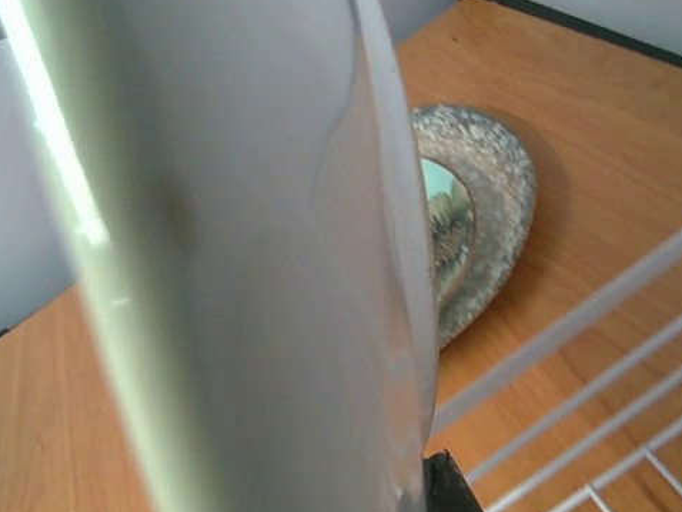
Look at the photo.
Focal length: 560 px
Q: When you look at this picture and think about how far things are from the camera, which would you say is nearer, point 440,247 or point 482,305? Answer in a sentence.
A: Depth-wise, of point 440,247 and point 482,305, the nearer is point 482,305.
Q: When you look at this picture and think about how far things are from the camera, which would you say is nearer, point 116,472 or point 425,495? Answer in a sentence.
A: Depth-wise, of point 116,472 and point 425,495, the nearer is point 425,495.
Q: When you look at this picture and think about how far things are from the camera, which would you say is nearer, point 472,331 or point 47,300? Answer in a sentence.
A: Depth-wise, of point 472,331 and point 47,300, the nearer is point 472,331.
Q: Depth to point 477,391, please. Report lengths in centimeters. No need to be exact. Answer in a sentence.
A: Point 477,391 appears at a camera distance of 30 centimeters.
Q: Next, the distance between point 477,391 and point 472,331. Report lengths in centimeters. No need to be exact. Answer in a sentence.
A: The real-world distance between point 477,391 and point 472,331 is approximately 4 centimeters.
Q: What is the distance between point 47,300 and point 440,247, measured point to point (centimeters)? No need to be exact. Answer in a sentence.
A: Taking depth into account, point 47,300 and point 440,247 are 56 centimeters apart.
